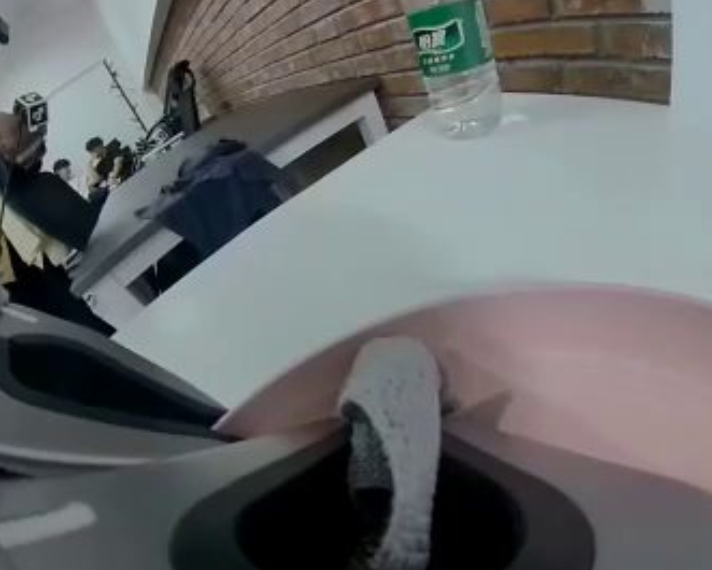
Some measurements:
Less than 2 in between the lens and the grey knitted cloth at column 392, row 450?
No.
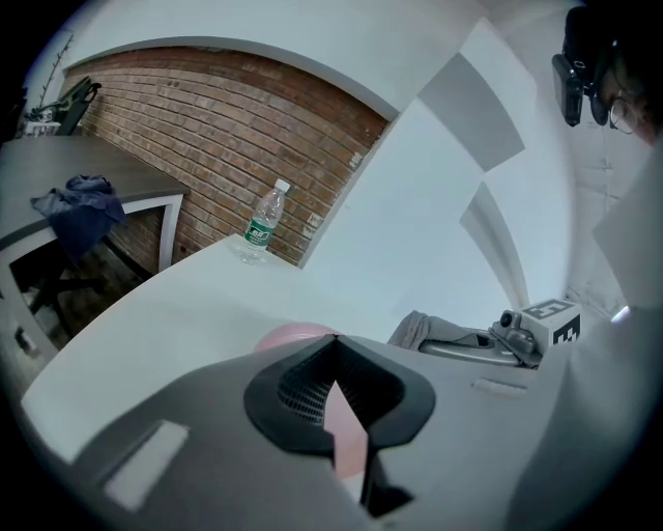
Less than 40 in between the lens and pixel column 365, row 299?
Yes.
